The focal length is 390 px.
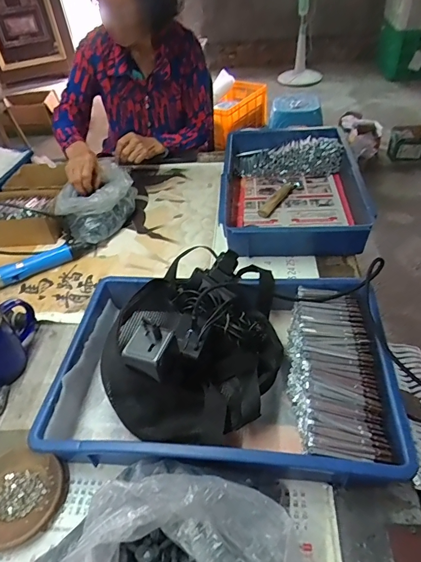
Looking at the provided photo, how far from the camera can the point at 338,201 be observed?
859 mm

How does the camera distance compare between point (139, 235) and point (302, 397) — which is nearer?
point (302, 397)

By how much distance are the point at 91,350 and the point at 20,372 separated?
13.5 cm

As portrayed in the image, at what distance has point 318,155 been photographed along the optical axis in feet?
2.987

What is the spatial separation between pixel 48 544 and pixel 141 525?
0.546 ft

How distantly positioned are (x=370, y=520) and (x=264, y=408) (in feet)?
0.565

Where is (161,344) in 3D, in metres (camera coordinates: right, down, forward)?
(-0.057, 0.076, 0.460)

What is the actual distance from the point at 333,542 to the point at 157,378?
10.10 inches

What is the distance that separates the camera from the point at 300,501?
17.46 inches

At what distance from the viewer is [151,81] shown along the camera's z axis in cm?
103.3

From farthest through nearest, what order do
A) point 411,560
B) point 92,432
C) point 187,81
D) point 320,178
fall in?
point 187,81 > point 320,178 > point 92,432 > point 411,560

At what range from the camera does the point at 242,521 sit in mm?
376

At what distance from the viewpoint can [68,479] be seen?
1.595ft

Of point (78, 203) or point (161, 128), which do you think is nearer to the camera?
point (78, 203)

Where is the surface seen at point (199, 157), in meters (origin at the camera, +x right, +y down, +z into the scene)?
(-0.031, -0.334, 1.050)

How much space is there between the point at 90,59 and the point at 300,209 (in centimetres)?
67.2

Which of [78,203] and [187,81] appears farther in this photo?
[187,81]

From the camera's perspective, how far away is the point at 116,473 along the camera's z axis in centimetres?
49.2

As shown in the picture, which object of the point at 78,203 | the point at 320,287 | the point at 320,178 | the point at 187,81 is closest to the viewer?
the point at 320,287

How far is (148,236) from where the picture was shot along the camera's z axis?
83.5 cm

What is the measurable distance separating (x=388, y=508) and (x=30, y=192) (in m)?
0.869

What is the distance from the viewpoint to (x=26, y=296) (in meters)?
0.719

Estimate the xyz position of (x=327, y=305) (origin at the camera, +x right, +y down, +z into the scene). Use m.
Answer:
(0.167, 0.035, 0.557)
